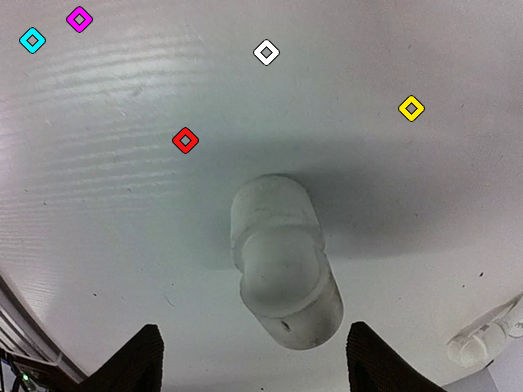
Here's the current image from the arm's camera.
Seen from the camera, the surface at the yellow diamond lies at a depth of 4.2 inches.
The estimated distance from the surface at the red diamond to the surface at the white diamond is 1.9 inches.
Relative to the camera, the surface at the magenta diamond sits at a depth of 3.1 inches.
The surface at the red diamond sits 4.3 inches from the camera.
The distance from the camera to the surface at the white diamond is 3.7 inches.
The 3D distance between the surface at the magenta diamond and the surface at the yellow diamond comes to 5.6 inches.
